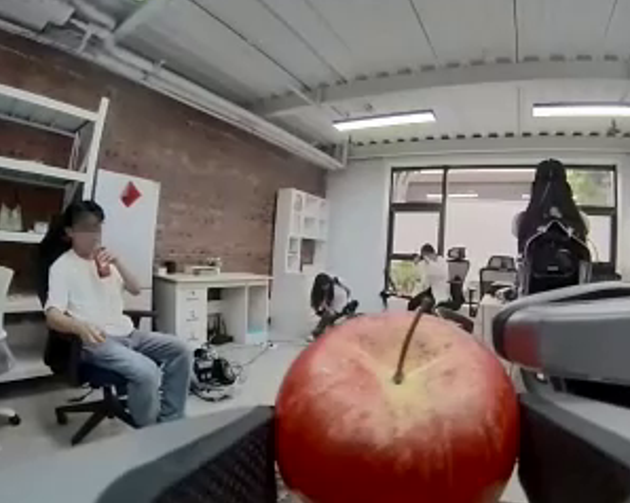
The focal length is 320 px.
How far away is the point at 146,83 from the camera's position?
95.22 inches

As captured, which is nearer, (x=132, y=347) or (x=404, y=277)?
(x=132, y=347)

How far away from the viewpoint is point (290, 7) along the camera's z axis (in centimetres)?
188.2

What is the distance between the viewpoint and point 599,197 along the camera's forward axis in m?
2.957

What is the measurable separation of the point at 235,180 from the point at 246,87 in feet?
3.287

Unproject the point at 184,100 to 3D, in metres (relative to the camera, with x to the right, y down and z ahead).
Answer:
(-1.220, -1.359, 2.735)

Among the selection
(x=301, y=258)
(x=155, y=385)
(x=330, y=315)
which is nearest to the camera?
(x=155, y=385)

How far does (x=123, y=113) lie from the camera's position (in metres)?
2.444

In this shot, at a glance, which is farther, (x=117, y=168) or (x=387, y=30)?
(x=117, y=168)

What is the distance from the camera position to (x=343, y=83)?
286.6 centimetres

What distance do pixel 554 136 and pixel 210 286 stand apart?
4.176 m

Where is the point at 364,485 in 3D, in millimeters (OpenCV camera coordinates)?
(10, 57, 66)

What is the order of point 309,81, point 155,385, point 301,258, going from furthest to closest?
1. point 301,258
2. point 309,81
3. point 155,385

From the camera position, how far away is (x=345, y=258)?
4821mm

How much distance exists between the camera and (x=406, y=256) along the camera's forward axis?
4540 millimetres

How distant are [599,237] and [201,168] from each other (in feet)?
15.321

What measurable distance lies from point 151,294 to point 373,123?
96.88 inches

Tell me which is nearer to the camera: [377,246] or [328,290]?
[328,290]

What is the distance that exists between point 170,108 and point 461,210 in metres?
3.746

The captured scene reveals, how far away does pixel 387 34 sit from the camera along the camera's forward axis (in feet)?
6.698

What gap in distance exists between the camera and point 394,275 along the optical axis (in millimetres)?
4643

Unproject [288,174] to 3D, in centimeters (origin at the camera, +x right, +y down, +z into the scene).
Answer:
(-36.9, -103.7, 426.0)

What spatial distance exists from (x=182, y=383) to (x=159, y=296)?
51.45 inches
